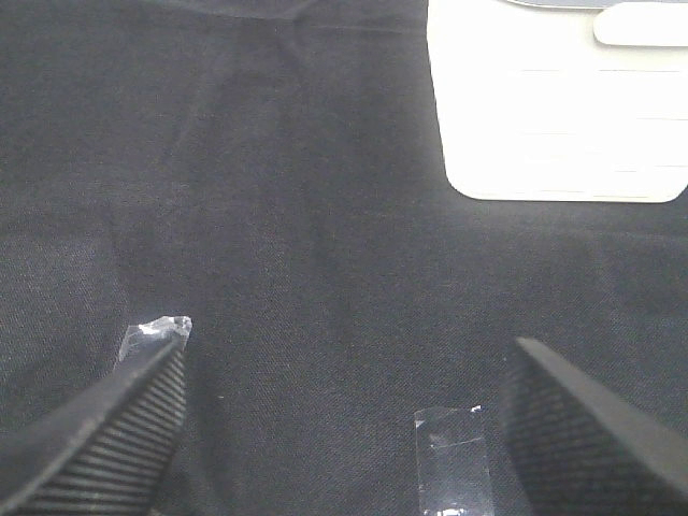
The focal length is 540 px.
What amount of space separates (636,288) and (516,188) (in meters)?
0.127

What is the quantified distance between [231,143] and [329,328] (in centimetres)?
22.5

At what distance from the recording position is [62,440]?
7.7cm

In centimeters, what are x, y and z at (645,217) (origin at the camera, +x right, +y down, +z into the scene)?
(26.7, -1.9, 48.1)

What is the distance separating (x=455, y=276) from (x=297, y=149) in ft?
0.657

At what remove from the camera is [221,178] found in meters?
0.497

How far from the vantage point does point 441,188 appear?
497mm

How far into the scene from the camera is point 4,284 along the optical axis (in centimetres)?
42.0

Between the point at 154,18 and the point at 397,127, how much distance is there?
34.4 centimetres

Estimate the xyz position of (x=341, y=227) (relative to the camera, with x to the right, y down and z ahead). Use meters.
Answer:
(-0.002, -0.011, 0.466)

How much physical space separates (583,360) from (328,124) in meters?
0.321

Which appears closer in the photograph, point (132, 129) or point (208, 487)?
point (208, 487)

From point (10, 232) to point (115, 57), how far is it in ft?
0.836

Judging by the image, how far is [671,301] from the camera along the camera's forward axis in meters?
0.428

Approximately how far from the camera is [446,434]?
358 millimetres

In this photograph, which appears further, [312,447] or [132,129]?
[132,129]

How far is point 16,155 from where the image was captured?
0.508 meters

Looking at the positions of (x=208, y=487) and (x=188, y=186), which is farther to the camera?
(x=188, y=186)

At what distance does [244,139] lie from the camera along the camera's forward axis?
53.2 centimetres

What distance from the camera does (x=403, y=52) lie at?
632 mm

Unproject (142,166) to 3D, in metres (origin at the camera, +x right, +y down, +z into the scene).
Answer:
(-0.188, -0.069, 0.505)
